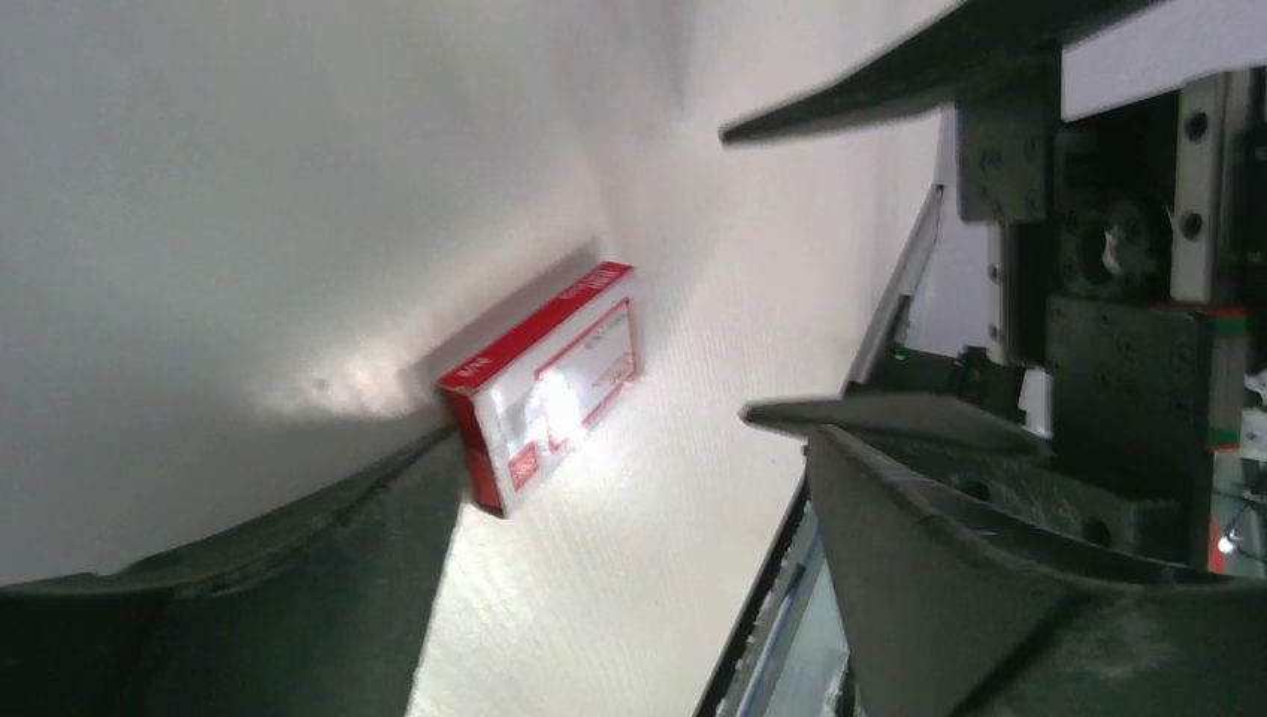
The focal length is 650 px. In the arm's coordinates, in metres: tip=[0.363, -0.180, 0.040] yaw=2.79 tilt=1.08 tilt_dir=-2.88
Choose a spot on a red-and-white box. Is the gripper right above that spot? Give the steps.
Red-and-white box: pixel (534, 389)
Spot straight below the gripper: (548, 415)
Gap right in the picture ≈ -0.005 m
Gap up in the picture ≈ 0.009 m
Picture right, in the arm's axes = (cos(yaw), sin(yaw)) = (cos(2.79), sin(2.79)) = (-0.939, 0.344)
Picture up, in the arm's axes = (-sin(yaw), cos(yaw)) = (-0.344, -0.939)
Move = gap right × picture right + gap up × picture up = -0.005 × (-0.939, 0.344) + 0.009 × (-0.344, -0.939) = (0.002, -0.010) m
Target = tip + move = (0.363, -0.180) + (0.002, -0.010) = (0.365, -0.190) m
Distance to move = √(0.002² + (-0.010)²) = 0.010 m
Lined up (within 0.02 m)? 0.010 < 0.02, so yes
